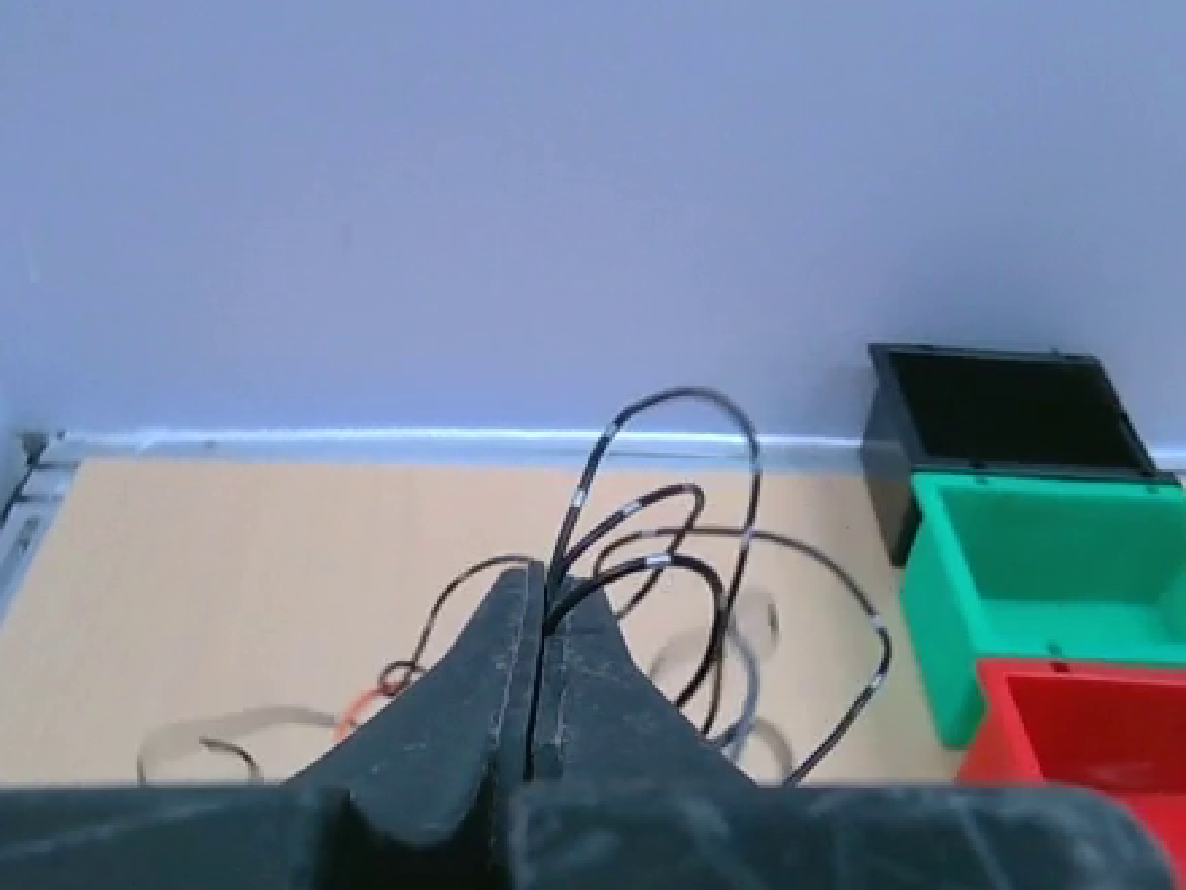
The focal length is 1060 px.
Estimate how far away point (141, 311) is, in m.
0.599
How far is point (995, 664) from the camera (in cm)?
43.5
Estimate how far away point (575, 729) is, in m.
0.090
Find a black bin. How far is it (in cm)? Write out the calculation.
Location: (955, 408)
Endpoints: (862, 462), (1109, 385)
Size in pixels = sqrt((1109 - 862)^2 + (462 - 385)^2) = 259 px
Real size ≈ 15.3 cm
Depth = focal length * real size / size in pixels = 1060 * 15.3 / 259 = 62.6 cm
